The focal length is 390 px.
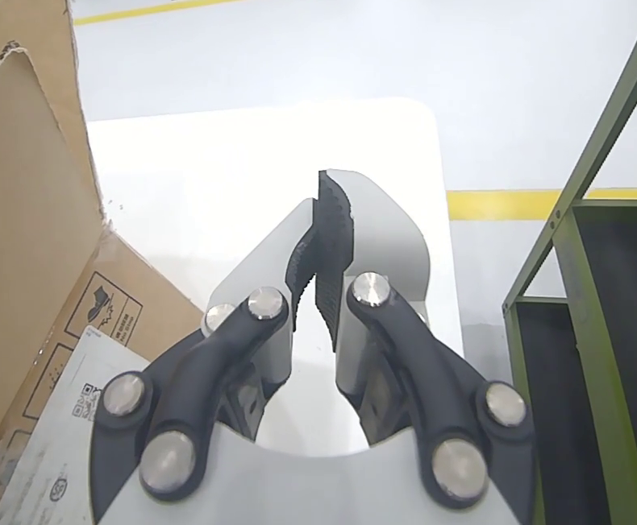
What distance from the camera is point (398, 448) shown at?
0.068 metres

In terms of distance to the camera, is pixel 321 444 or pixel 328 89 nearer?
pixel 321 444

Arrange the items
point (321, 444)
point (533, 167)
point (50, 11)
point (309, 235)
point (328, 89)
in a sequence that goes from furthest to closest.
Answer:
point (328, 89) > point (533, 167) > point (321, 444) > point (50, 11) > point (309, 235)

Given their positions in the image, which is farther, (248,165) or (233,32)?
(233,32)

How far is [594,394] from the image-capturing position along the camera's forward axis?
0.431 metres

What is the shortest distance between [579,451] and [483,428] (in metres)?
0.738

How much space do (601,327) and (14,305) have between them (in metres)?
0.508

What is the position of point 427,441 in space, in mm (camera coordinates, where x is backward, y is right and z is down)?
(-67, 17, 29)

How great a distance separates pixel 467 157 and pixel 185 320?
3.535ft

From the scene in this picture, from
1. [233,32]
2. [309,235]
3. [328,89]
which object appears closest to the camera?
[309,235]

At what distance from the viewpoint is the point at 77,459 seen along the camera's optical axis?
20.5cm

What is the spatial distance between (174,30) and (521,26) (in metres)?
1.675

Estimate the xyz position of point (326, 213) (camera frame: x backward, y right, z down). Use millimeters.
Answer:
(-118, 1, -14)

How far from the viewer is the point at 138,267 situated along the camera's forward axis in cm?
23.9

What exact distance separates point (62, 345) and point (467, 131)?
126.0 cm

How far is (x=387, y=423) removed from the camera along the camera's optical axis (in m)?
0.087

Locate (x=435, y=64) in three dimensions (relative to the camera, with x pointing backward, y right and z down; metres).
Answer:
(-1.386, 0.436, -0.749)

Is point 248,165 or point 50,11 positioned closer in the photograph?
point 50,11

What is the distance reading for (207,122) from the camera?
481 mm

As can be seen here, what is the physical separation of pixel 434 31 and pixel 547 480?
1570 mm

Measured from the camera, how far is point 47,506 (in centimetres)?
18.9

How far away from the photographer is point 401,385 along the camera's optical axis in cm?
8.1

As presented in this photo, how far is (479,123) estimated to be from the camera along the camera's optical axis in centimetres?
120.9
